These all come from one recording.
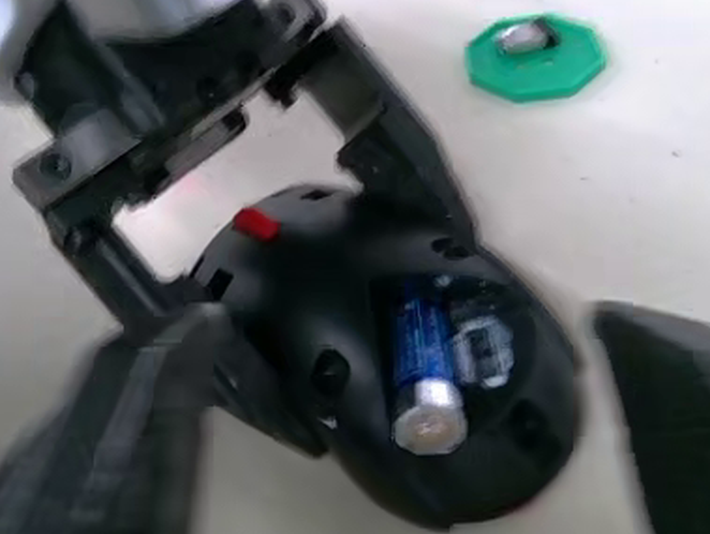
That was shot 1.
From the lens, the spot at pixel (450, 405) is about 14.2 centimetres away.
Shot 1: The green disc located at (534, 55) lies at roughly 25.3 centimetres from the camera.
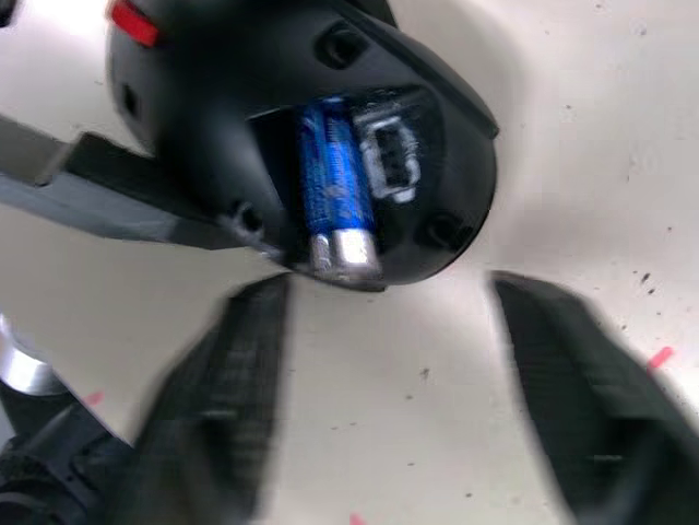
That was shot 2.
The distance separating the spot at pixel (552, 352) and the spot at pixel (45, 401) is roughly 36.0 centimetres.
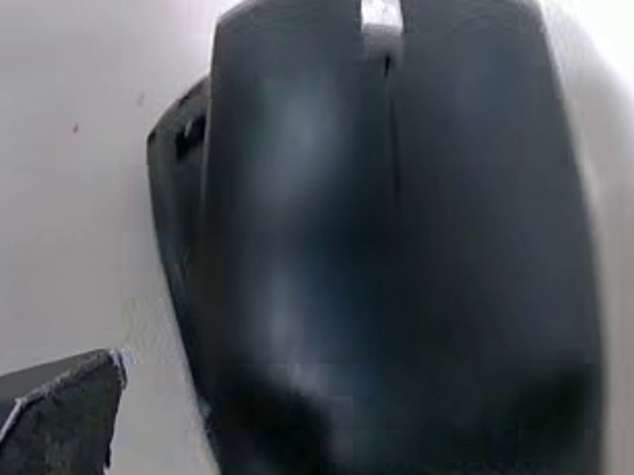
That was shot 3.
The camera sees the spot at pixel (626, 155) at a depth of 15.2 centimetres.
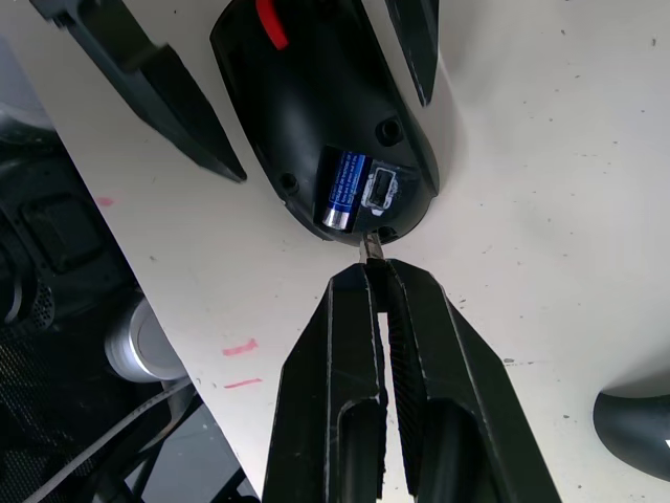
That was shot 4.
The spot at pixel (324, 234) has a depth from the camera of 16.0 centimetres.
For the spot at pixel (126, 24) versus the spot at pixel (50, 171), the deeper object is the spot at pixel (50, 171).
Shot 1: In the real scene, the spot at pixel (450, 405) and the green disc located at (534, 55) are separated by 15.4 centimetres, point to point.
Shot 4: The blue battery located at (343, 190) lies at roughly 14.7 centimetres from the camera.
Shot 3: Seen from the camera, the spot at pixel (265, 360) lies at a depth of 10.7 centimetres.
